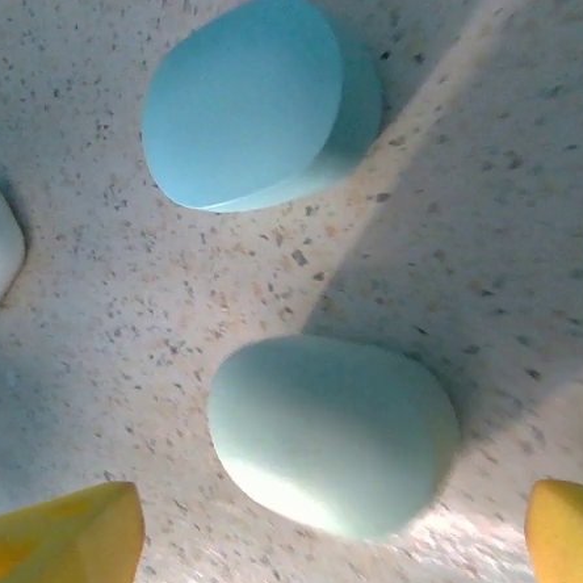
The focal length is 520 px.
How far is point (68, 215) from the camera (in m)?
0.190
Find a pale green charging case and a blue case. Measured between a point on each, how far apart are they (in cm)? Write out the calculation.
Pale green charging case: at (335, 431), depth ~ 10.6 cm
Blue case: at (259, 103), depth ~ 10.7 cm
Gap in the image plane ~ 7.0 cm
Depth gap = 10.7 - 10.6 = 0.1 cm
Straight-line distance = sqrt(gap in the image plane**2 + depth gap**2) = sqrt(7.0**2 + 0.1**2) = 7.0 cm
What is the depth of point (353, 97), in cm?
10.3
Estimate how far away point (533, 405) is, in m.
0.110
